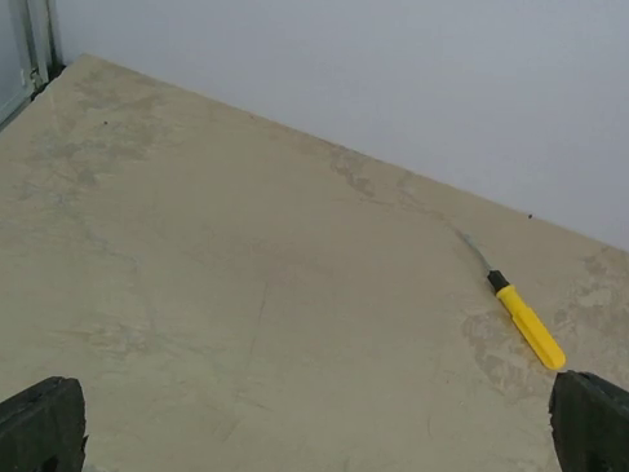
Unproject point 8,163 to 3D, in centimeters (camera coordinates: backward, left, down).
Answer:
(-42.4, 26.1, -6.2)

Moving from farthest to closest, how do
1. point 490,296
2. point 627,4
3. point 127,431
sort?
point 490,296 → point 627,4 → point 127,431

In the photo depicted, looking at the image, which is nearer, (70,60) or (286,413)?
(286,413)

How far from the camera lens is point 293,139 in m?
0.54

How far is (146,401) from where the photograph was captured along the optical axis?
1.115 ft

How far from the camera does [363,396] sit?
38.4 centimetres

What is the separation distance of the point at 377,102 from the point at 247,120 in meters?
0.14

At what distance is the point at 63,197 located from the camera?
1.373 feet

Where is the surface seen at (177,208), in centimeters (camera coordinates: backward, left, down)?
(-44.3, 12.0, -2.4)

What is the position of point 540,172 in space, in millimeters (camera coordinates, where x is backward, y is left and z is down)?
(-526, -236, -66)

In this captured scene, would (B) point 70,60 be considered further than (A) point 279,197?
Yes

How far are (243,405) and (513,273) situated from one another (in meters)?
0.30

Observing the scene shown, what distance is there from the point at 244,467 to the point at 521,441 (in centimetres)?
21.7

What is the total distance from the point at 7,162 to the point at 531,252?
1.669ft

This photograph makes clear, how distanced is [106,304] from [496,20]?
0.39 meters

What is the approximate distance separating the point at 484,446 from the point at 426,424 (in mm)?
48

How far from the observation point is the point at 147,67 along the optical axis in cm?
53.3

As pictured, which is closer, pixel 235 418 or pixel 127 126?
pixel 235 418

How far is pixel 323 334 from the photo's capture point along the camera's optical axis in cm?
40.7

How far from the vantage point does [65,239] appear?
396 mm

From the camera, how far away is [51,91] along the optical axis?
0.49m

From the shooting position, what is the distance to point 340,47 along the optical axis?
1.539 ft

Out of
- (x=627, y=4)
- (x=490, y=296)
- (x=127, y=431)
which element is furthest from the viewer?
(x=490, y=296)
